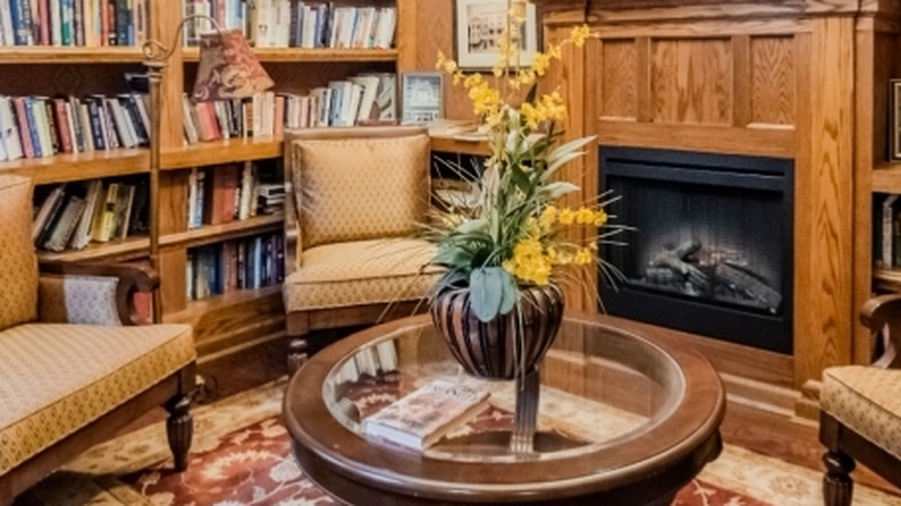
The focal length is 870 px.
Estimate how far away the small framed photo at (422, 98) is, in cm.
438.7
